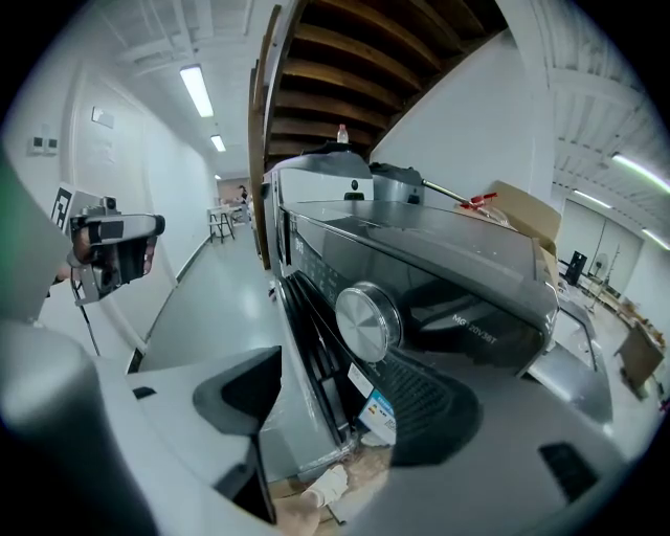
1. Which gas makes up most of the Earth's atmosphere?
Nitrogen
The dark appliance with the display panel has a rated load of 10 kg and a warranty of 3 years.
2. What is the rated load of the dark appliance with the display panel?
10 kg
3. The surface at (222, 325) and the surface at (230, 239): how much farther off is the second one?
80.2 in.
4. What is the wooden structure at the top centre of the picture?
A staircase
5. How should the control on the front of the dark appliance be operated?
Grip the round knob by its rim and turn it gently without pulling on it.
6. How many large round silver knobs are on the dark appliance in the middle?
There is one large round silver knob.
